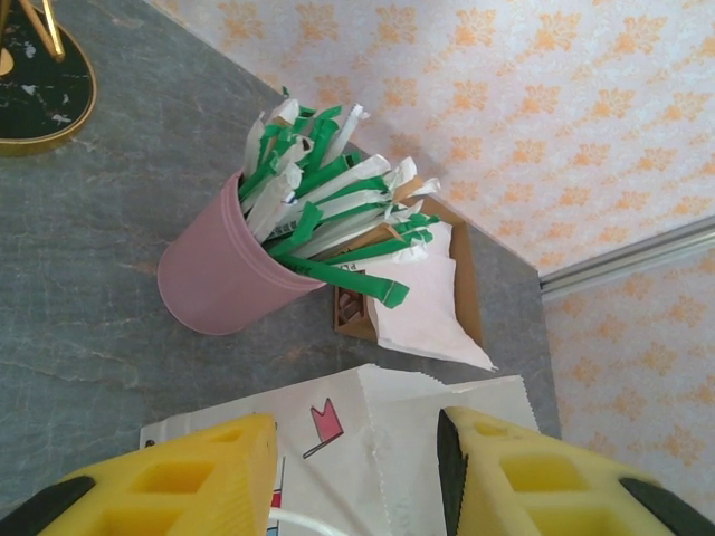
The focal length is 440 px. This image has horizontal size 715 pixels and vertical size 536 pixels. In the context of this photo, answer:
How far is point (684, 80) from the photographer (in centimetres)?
54.8

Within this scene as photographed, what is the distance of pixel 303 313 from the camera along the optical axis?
1.604 feet

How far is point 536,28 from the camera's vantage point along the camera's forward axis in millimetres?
514

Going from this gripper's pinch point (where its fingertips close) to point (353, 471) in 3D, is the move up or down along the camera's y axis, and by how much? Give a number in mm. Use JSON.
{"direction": "down", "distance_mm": 37}

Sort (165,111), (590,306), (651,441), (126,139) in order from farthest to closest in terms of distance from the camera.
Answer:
1. (590,306)
2. (651,441)
3. (165,111)
4. (126,139)

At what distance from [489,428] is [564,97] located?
0.626m

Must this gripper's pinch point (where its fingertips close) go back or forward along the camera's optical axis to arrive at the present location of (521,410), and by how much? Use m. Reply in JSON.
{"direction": "forward", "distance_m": 0.123}

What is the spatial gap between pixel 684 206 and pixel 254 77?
719 mm

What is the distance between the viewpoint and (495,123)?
0.634 metres

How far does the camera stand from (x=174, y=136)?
1.506 feet

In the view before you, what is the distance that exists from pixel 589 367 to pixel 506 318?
216mm

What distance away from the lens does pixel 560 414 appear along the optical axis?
839mm

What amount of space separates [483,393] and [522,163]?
574 mm

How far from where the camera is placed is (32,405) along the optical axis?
1.008 feet

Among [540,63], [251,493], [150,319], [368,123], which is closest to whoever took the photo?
[251,493]

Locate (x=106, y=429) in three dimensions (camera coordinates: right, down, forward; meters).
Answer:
(-0.186, 0.122, 0.331)

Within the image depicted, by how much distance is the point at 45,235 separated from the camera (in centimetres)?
34.9

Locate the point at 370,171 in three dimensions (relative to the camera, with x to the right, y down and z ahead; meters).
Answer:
(0.012, -0.063, 0.282)

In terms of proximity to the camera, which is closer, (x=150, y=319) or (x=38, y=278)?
(x=38, y=278)

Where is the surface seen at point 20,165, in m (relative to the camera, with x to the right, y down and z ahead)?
(-0.270, -0.084, 0.354)

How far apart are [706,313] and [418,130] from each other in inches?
22.32

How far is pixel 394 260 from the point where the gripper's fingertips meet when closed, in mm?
219

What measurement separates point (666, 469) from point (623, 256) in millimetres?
375

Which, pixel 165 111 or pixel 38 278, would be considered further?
pixel 165 111

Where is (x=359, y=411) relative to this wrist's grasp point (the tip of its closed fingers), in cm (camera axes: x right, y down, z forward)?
(0.1, 1.7, 6.5)

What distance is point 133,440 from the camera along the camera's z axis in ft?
1.115

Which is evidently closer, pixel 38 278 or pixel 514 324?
pixel 38 278
